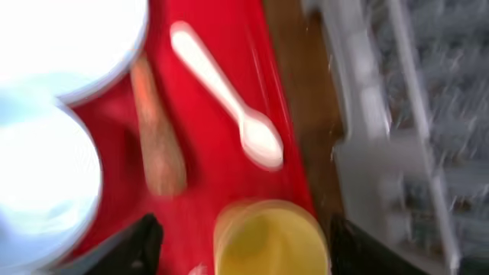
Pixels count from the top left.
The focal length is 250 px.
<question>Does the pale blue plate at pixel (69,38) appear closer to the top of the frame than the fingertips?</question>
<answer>Yes.</answer>
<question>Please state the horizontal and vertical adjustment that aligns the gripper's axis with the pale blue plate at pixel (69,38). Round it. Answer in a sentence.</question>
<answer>Slide 15 cm to the left and 6 cm up.</answer>
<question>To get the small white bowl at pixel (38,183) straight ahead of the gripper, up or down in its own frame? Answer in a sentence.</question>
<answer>To aim directly at the small white bowl at pixel (38,183), the end effector must shift, in its own frame, down.</answer>
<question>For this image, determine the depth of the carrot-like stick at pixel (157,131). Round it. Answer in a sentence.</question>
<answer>That's 20 cm.</answer>
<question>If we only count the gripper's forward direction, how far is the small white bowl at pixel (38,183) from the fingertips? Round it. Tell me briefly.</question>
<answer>9 cm.</answer>
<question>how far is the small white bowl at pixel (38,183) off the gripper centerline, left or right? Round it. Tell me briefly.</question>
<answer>Looks like 16 cm to the left.</answer>
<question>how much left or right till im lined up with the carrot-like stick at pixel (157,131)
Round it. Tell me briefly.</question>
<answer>Roughly 7 cm to the left.</answer>
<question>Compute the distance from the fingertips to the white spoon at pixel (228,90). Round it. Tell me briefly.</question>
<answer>16 cm in a straight line.</answer>
